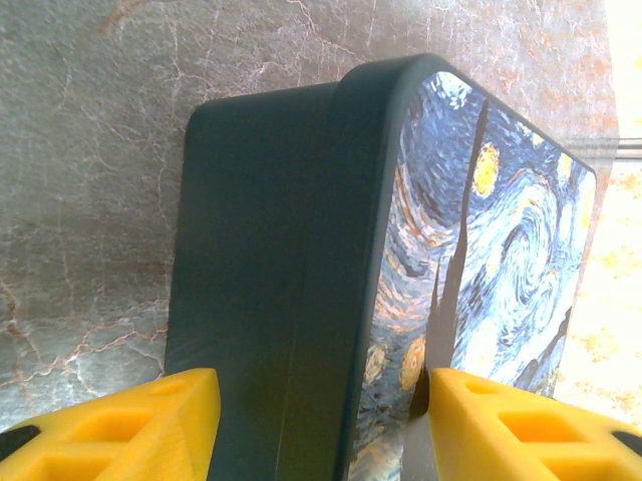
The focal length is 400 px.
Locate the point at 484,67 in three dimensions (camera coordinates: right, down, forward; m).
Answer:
(0.106, -0.110, 0.247)

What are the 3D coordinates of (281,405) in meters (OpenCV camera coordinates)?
(-0.007, 0.034, 0.082)

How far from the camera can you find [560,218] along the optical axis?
5.65 inches

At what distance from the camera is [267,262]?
86 mm

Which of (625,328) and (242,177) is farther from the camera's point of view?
(625,328)

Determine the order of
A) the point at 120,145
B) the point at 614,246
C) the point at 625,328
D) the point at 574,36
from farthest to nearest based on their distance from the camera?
1. the point at 614,246
2. the point at 625,328
3. the point at 574,36
4. the point at 120,145

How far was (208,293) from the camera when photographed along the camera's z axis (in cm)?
10.3

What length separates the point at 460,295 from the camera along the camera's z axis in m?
0.09

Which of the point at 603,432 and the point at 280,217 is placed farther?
the point at 280,217

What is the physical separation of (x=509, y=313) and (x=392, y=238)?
0.241ft

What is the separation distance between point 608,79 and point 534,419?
23.43 inches

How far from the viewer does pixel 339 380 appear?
69 millimetres

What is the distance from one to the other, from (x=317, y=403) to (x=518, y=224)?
78mm

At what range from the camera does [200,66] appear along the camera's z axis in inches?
4.57

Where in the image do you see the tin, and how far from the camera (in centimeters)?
[301,251], 7.8 centimeters

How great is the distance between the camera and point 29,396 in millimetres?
99

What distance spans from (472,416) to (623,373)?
2.341 ft

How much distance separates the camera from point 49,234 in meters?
0.10
